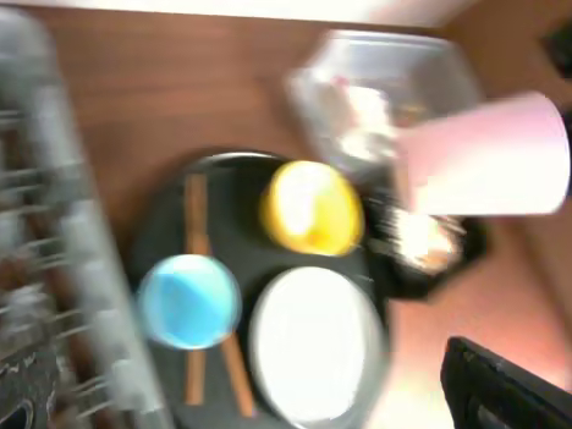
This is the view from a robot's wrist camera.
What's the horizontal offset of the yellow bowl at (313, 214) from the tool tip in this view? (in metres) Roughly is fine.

0.08 metres right

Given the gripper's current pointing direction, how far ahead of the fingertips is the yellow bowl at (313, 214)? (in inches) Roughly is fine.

around 16 inches

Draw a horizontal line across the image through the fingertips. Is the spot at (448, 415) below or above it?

below

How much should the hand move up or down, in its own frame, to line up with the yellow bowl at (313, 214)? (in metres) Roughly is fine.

0.16 metres down

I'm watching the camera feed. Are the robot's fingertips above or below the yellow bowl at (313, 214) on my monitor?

below

